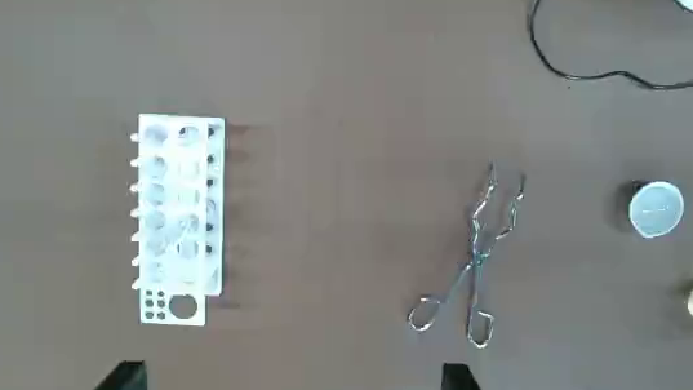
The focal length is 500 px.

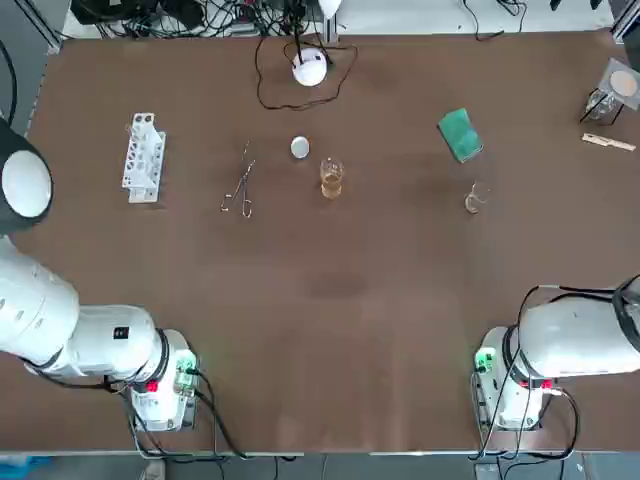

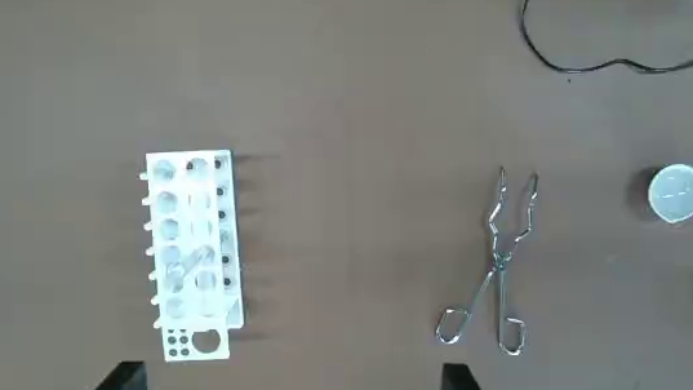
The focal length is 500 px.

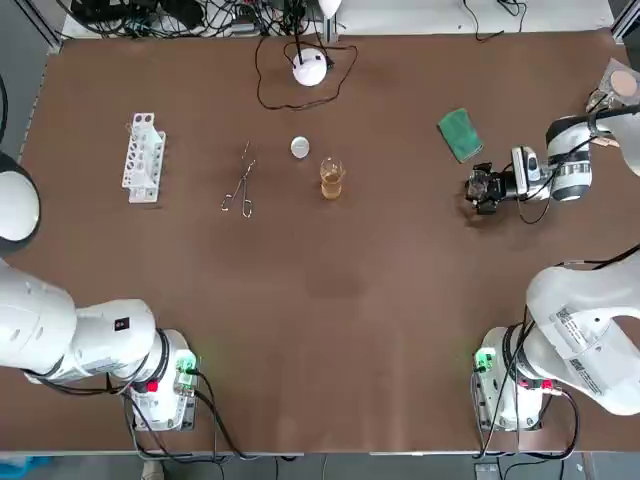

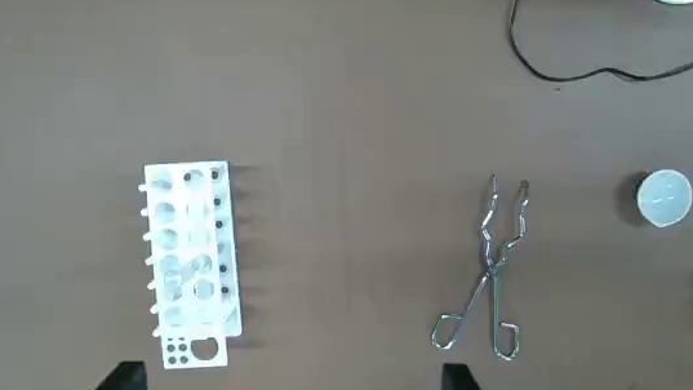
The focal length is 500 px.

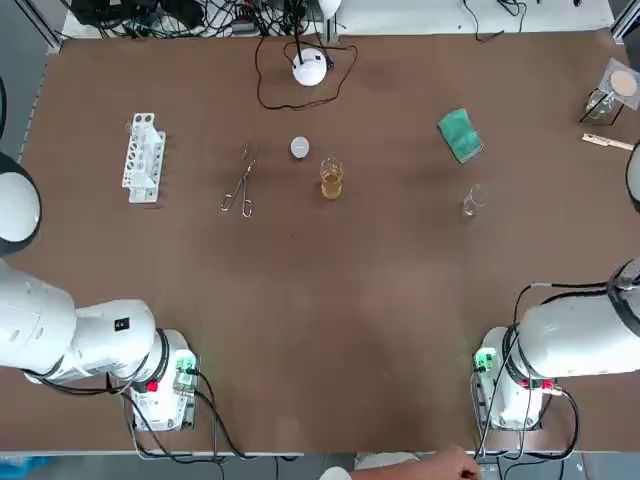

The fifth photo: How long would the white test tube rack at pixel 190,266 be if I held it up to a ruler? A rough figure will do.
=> 22 centimetres.
